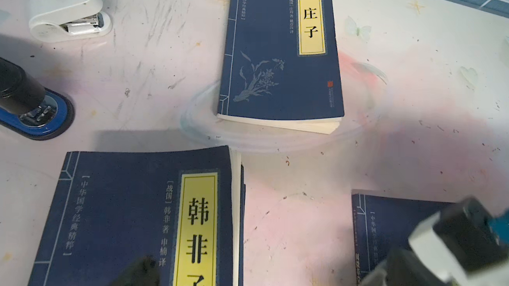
<question>Suppose the image is mirrored top-to-bottom; is the white stapler seen at (66, 15) then positioned higher in it than the blue book seen at (386, 218)?
[1] no
[2] yes</question>
<answer>[1] no</answer>
<question>Should a gripper that must stay clear of the blue stapler seen at (8, 95) avoid moving left from the blue book seen at (386, 218), as seen by the camera?
[1] yes
[2] no</question>
<answer>[1] yes</answer>
<question>Camera's view: is leftward or rightward the way to push the white stapler seen at (66, 15) so it ends up touching the blue book seen at (386, 218)?
[1] rightward
[2] leftward</question>
<answer>[1] rightward</answer>
